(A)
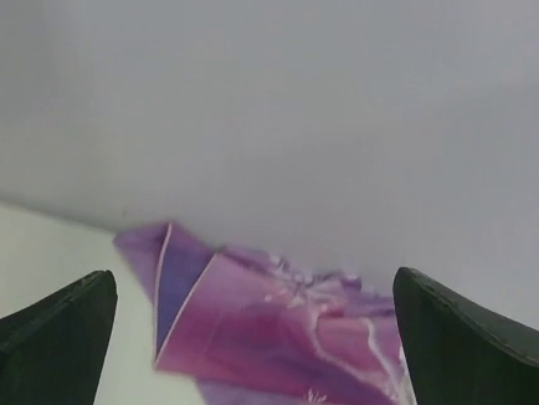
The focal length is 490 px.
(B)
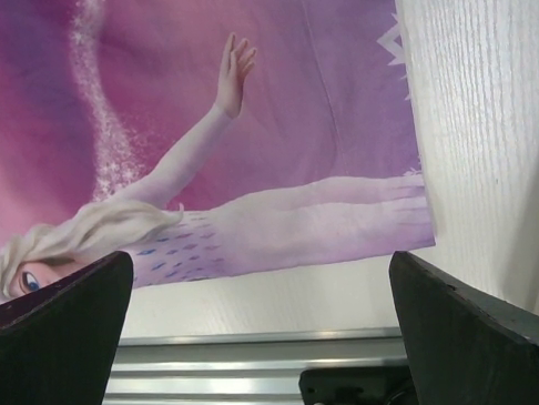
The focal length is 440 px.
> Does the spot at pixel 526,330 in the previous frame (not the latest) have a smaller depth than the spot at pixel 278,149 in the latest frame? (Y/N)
Y
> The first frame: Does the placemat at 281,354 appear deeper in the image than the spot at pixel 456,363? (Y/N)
Y
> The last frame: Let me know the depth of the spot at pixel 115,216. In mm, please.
337
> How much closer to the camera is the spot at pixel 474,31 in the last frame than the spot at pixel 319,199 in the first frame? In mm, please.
362
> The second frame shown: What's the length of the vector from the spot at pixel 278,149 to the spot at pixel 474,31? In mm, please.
130
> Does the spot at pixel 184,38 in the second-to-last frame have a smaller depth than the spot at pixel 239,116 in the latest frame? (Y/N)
N
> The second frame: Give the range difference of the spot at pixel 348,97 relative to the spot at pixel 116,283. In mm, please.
125
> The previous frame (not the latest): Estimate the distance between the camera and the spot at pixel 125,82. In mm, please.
467
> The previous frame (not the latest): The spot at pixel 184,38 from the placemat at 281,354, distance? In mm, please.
427
